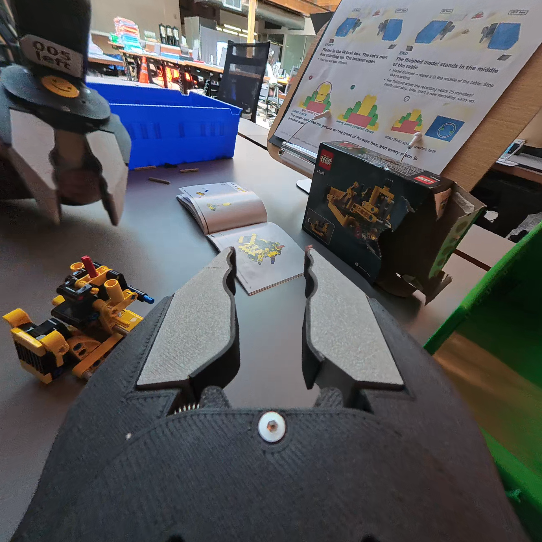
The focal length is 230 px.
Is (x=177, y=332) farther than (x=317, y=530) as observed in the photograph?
Yes

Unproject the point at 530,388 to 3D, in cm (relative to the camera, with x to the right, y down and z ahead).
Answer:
(23.0, 10.4, 20.1)

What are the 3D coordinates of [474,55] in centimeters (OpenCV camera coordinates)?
(23.2, -24.5, 25.9)

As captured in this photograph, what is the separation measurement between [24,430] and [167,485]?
16.5 centimetres

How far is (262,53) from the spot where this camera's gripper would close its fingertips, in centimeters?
174.9

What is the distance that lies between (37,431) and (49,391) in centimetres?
2.3

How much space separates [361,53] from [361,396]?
461 millimetres

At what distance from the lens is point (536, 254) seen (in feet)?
0.870

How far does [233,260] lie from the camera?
124mm

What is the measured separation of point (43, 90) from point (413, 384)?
0.336 meters

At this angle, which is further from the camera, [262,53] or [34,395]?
[262,53]

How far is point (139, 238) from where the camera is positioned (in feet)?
0.919

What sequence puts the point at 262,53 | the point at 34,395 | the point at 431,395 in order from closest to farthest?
the point at 431,395, the point at 34,395, the point at 262,53

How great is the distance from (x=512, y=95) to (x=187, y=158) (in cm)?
49.9

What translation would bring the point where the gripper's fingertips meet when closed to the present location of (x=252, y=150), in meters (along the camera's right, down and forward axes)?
(-0.052, -0.325, 0.485)

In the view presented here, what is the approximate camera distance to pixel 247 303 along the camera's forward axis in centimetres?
22.9

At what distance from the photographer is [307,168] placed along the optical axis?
14.23 inches

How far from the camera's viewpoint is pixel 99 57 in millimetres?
2105

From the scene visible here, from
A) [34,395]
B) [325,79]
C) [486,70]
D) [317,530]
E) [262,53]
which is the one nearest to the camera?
[317,530]

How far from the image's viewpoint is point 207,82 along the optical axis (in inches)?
121.35

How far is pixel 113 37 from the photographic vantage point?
16.172 ft

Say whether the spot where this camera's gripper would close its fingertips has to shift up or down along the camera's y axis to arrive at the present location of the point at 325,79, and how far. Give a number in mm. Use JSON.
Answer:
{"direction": "up", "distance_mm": 297}

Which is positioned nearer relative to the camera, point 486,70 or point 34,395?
point 34,395

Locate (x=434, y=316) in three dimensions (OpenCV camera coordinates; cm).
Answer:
(18.2, 5.1, 25.4)

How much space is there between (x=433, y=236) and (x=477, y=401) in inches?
5.63

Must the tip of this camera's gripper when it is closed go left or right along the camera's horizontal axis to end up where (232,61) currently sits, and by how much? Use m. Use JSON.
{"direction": "left", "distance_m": 0.264}

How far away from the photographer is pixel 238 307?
0.224 m
